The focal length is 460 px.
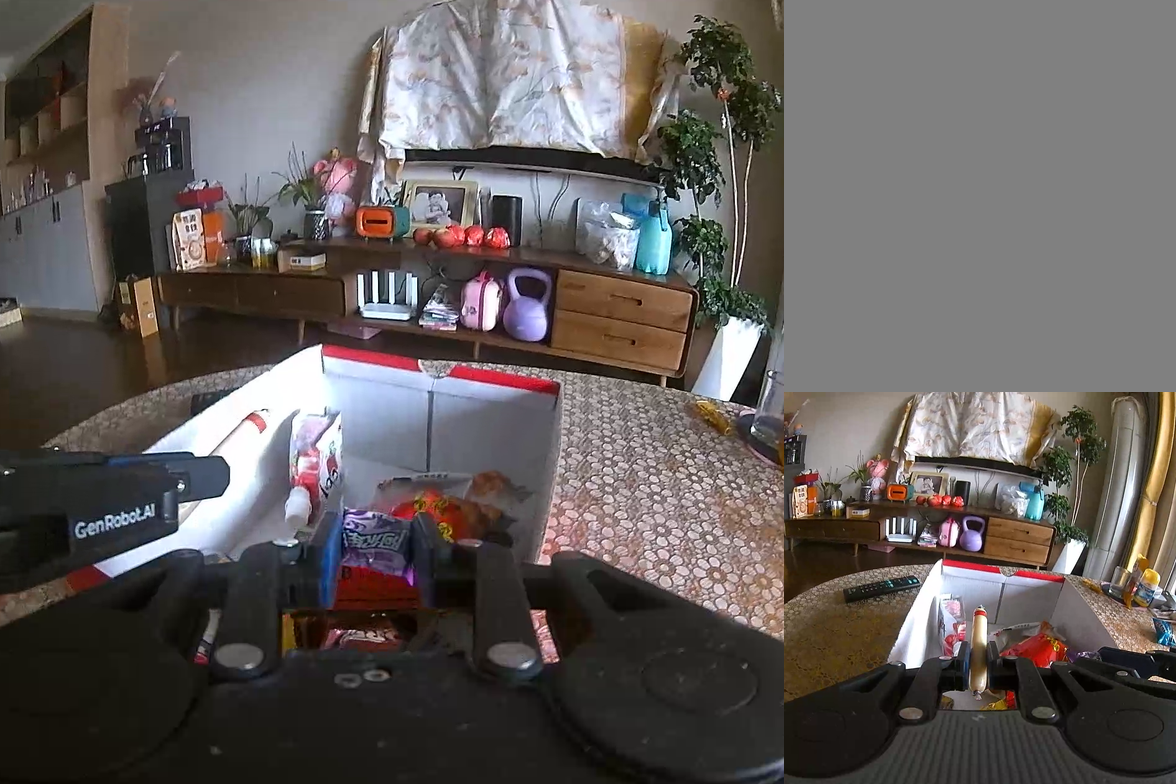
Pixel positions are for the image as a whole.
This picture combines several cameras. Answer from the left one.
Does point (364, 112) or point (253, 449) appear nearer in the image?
point (253, 449)

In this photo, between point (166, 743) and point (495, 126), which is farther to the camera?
point (495, 126)

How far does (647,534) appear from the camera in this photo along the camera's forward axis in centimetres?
32.5

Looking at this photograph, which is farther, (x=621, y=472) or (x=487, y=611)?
(x=621, y=472)

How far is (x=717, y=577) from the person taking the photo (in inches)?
10.69

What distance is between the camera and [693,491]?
1.216ft

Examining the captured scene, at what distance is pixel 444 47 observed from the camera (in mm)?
1501

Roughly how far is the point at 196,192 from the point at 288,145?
572 mm

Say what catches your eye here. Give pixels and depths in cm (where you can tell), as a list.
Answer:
- box [487,415]: 35.8 cm
- glass [780,408]
- purple snack pack [375,538]: 12.6 cm

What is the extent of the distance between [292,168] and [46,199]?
2060mm

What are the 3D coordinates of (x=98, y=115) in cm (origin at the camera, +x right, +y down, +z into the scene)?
(-179.8, -175.3, 206.9)

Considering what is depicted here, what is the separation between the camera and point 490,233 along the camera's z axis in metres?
1.68

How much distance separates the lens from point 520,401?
0.34m

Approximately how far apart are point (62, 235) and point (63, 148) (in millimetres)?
636

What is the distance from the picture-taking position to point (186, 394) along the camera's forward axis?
1.819 ft

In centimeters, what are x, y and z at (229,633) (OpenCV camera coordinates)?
(-2.4, 3.5, 5.8)

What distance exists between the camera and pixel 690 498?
360mm

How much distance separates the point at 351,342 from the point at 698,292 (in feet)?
4.78
